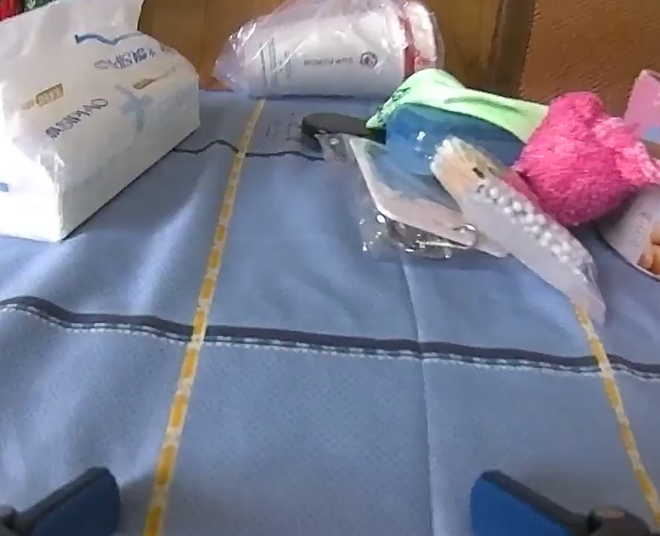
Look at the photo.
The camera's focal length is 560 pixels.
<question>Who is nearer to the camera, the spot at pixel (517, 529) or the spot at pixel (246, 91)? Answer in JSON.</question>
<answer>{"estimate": "spot at pixel (517, 529)"}</answer>
